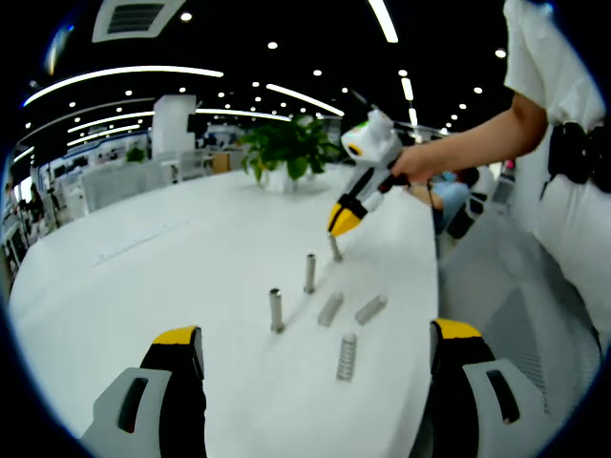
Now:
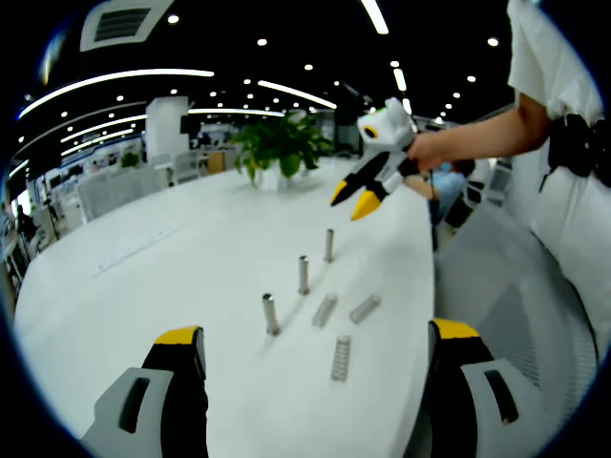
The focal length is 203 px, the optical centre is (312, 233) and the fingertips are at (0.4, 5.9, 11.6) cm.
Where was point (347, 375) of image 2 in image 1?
[352, 375]
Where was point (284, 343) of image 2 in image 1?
[288, 340]
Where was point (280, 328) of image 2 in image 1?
[284, 326]
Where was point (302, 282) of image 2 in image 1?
[308, 281]
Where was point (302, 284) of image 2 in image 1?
[308, 283]
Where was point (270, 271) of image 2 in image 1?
[276, 268]
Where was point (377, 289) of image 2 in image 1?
[384, 290]
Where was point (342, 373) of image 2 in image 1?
[347, 373]
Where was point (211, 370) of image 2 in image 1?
[210, 369]
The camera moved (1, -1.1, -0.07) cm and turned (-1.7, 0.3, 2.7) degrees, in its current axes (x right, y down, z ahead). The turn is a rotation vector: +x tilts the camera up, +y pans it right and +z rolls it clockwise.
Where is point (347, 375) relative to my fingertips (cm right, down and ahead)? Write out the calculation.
In image 1: (352, 375)
Lens distortion: too large to triangulate
Depth by eye ≈ 16.5 cm
Right of the camera ≈ 3.5 cm
Down from the camera ≈ 14.3 cm
Offset = (right, down, depth) − fingertips = (3.5, 14.3, 16.5) − (0.4, 5.9, 11.6) = (3.1, 8.4, 4.9) cm
Would the fingertips close on that exact spot? no
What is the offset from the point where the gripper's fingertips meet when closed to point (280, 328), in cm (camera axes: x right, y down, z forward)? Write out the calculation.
In image 1: (284, 326)
Lens distortion: small
Without the rotation = (284, 326) rotated by (1.7, -0.3, -2.7) degrees = (288, 320)
Parallax in x = 288 − 280 = 8 px, too small to triangulate
Depth by eye ≈ 21.9 cm
Right of the camera ≈ -3.8 cm
Down from the camera ≈ 11.3 cm
Offset = (right, down, depth) − fingertips = (-3.8, 11.3, 21.9) − (0.4, 5.9, 11.6) = (-4.2, 5.4, 10.3) cm
Would the fingertips close on that exact spot? no
